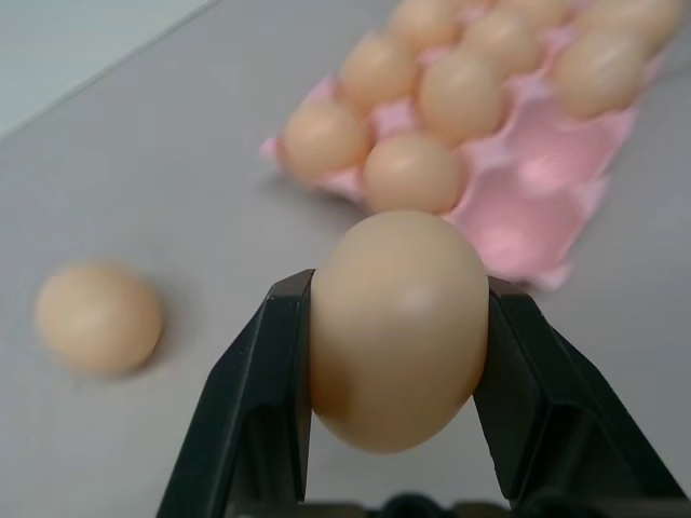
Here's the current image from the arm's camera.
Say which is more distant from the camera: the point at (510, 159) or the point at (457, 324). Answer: point at (510, 159)
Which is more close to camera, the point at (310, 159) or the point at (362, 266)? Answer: point at (362, 266)
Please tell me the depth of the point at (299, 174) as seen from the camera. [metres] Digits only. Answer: 0.182
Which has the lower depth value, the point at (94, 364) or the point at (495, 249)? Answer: point at (94, 364)
